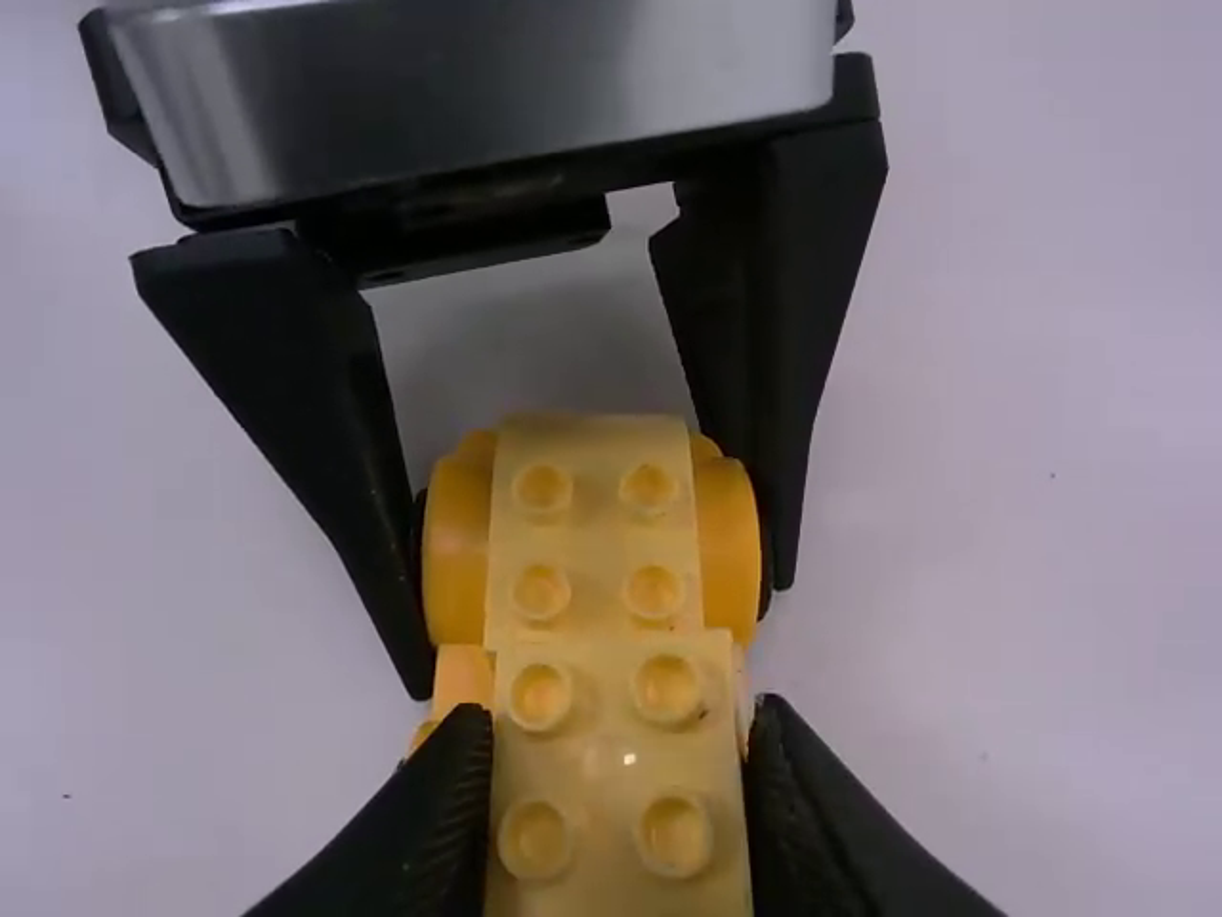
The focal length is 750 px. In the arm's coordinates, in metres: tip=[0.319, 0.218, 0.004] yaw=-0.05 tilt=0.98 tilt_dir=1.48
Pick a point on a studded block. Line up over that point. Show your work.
Studded block: pixel (625, 767)
Going straight down, the gripper lands at: (618, 741)
Offset right in the image ≈ 0.000 m
Offset up in the image ≈ -0.004 m
Image right, in the arm's axes = (cos(yaw), sin(yaw)) = (cos(-0.05), sin(-0.05)) = (0.999, -0.050)
Image up, in the arm's axes = (-sin(yaw), cos(yaw)) = (0.050, 0.999)
Move = offset right × image right + offset up × image up = 0.000 × (0.999, -0.050) + (-0.004) × (0.050, 0.999) = (0.000, -0.004) m
Goal = tip + move = (0.319, 0.218) + (0.000, -0.004) = (0.319, 0.214) m
Length of the move = √(0.000² + (-0.004)²) = 0.004 m
Lined up already (within 0.02 m)? 0.004 < 0.02, so yes
